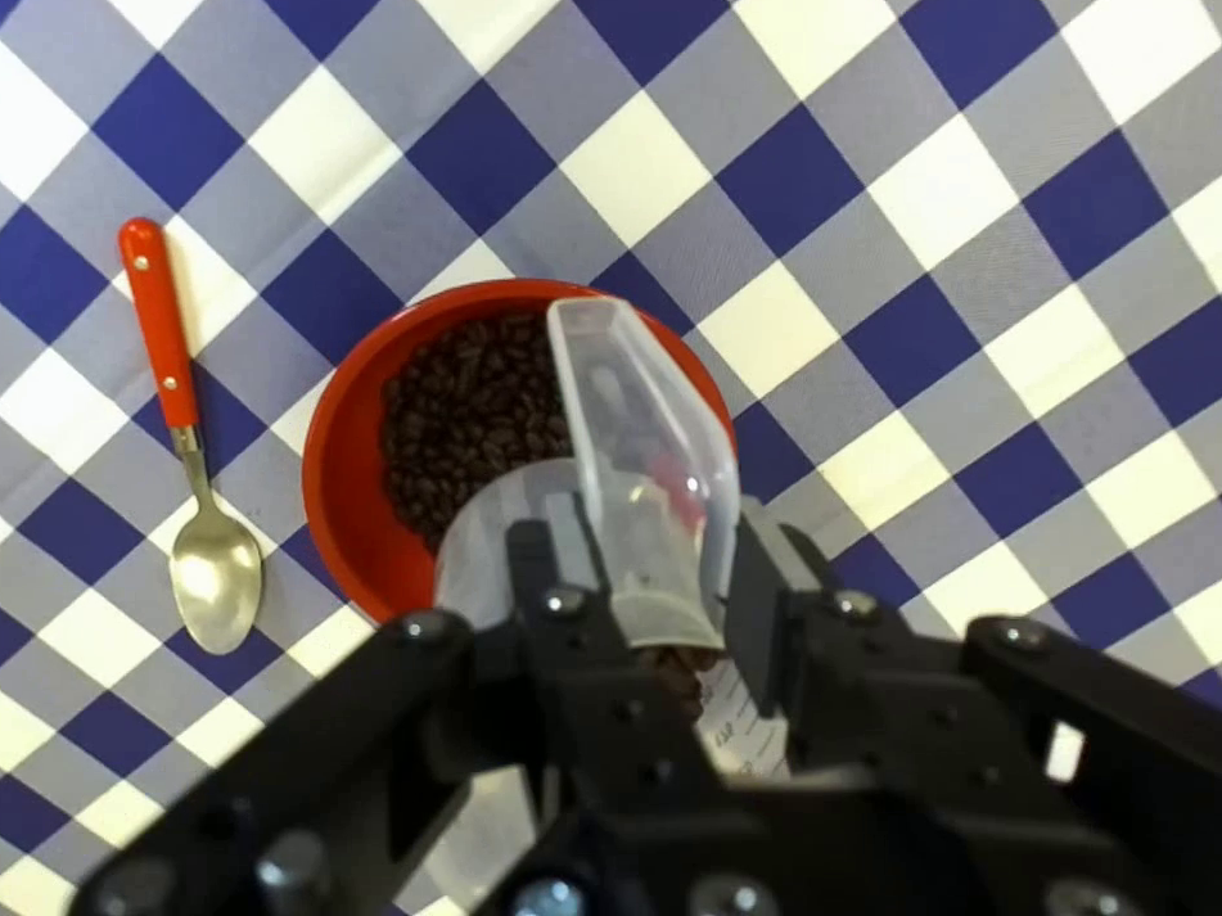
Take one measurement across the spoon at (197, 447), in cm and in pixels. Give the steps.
True size: about 19.0 cm
Endpoints: (164, 229), (229, 651)
Size in pixels = sqrt((229 - 164)^2 + (651 - 229)^2) = 427 px
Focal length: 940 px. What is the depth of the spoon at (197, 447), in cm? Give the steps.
Distance = focal length * true size / size in pixels = 940 * 19.0 / 427 = 41.8 cm
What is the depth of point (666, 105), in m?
0.36
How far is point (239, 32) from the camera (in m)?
0.35
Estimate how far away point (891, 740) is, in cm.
9.6
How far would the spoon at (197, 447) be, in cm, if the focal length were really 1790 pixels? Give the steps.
Distance = focal length * true size / size in pixels = 1790 * 19.0 / 427 = 79.6 cm
